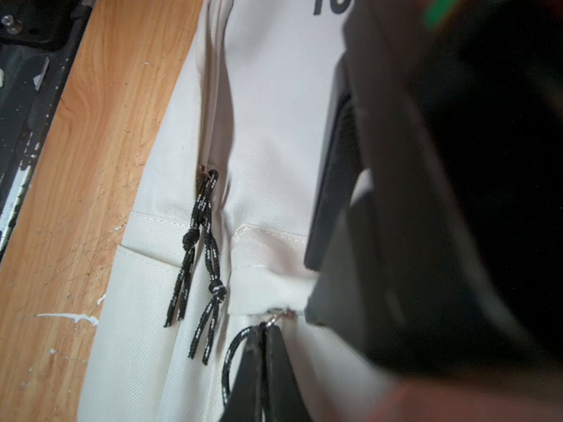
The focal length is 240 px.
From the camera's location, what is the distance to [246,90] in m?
0.152

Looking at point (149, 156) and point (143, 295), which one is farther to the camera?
point (149, 156)

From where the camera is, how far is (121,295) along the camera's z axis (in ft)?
0.486

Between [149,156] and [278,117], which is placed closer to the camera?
[278,117]

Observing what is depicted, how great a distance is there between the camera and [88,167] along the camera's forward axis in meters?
0.179

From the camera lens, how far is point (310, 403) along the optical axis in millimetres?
122

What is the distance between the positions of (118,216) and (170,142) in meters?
0.069

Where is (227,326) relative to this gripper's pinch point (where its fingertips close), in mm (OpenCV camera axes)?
(-22, 11, 33)

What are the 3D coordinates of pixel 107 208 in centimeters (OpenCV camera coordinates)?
(-13.6, -0.2, 17.4)

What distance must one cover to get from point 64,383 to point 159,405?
8.6 centimetres

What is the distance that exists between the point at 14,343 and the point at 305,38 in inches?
10.92

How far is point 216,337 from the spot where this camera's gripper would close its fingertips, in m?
0.046

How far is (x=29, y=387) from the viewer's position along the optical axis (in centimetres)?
15.1

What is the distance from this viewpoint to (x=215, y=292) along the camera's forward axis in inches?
5.08

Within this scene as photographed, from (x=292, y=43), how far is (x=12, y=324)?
0.266 metres

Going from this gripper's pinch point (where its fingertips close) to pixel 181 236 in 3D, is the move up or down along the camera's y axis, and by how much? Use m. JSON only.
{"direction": "up", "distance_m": 0.033}

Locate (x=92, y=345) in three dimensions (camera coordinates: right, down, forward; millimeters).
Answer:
(-123, 82, 148)

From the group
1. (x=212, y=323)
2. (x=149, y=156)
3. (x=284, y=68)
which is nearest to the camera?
(x=212, y=323)

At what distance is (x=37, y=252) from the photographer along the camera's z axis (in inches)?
6.52

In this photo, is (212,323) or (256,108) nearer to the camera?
(212,323)

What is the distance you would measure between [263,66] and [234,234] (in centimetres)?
10.3

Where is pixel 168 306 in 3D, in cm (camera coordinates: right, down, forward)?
(-6.7, 5.2, 13.7)

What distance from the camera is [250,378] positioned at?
6.8 centimetres

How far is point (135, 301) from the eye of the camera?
144mm

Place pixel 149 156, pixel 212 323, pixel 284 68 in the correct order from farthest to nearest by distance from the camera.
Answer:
pixel 149 156, pixel 284 68, pixel 212 323

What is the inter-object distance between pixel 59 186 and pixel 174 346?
0.153 metres
